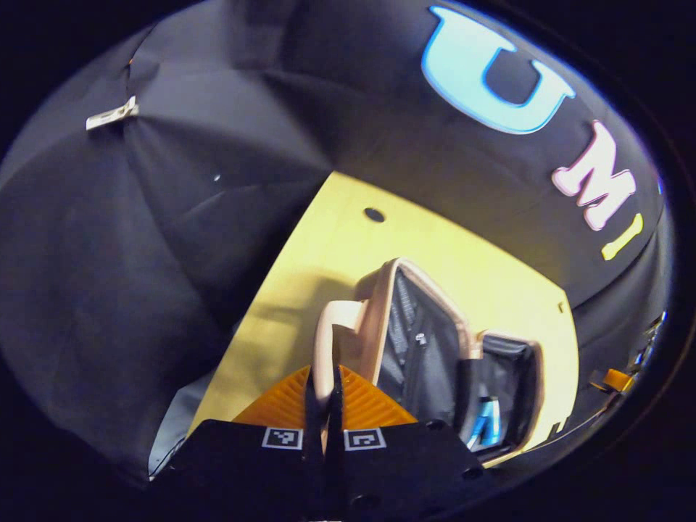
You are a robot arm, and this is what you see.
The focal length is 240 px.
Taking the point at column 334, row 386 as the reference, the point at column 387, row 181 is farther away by 440 millimetres.
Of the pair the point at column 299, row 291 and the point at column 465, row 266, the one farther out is the point at column 465, row 266.
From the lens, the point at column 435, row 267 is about 482 millimetres away.
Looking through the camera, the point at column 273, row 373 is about 243 millimetres away.
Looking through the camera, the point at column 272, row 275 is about 338 millimetres away.
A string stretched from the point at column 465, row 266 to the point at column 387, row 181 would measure 308 millimetres.
